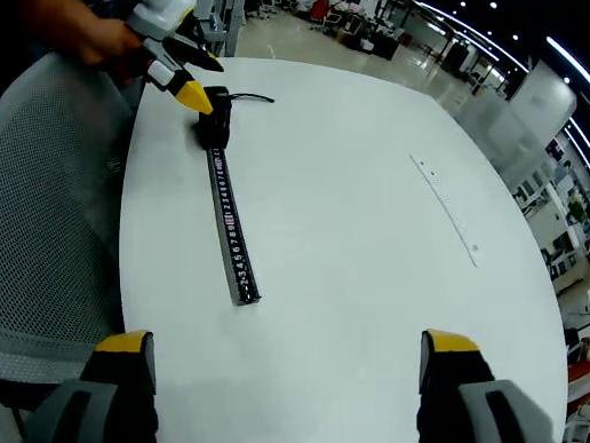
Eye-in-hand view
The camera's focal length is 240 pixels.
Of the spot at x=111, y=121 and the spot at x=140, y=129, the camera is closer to the spot at x=111, y=121.
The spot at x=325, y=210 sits 355 millimetres from the camera.
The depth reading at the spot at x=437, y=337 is 69 millimetres.
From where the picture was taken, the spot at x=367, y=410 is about 215 millimetres away.
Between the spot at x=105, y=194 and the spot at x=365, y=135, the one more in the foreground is the spot at x=105, y=194.
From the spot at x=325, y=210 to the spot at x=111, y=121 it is 382 millimetres.
